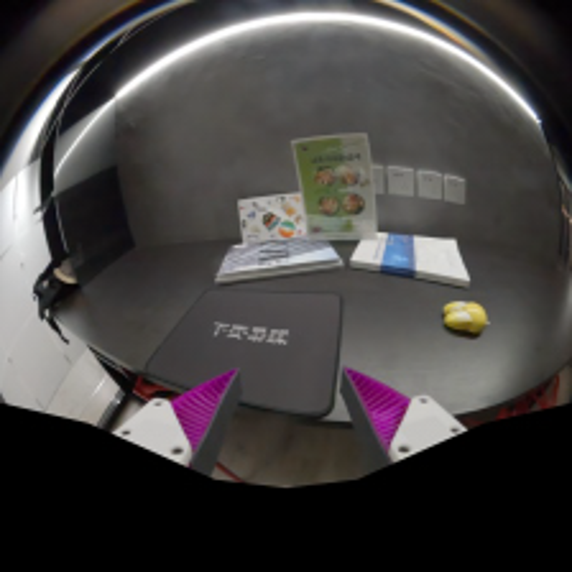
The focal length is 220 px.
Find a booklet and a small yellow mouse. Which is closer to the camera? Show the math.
Booklet: pixel (277, 256), depth ≈ 58.9 cm
Small yellow mouse: pixel (463, 317), depth ≈ 27.7 cm
Depths: 27.7 < 58.9
Answer: small yellow mouse
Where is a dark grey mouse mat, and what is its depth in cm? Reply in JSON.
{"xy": [251, 351], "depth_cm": 32.0}
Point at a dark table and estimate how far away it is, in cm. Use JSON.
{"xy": [409, 346], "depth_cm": 29.0}
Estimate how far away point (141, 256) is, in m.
0.810
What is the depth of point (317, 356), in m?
0.298
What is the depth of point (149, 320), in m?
0.411
